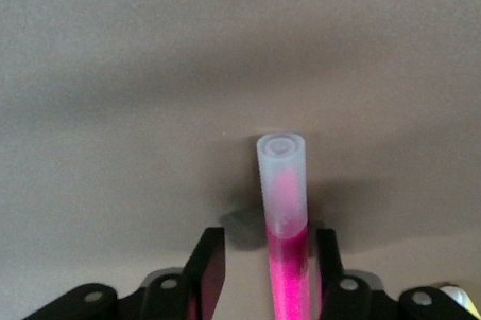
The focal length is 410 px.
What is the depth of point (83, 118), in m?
0.140
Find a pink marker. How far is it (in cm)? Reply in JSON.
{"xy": [280, 150], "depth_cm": 13.6}
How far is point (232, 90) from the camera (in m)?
0.132
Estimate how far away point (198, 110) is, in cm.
13.6
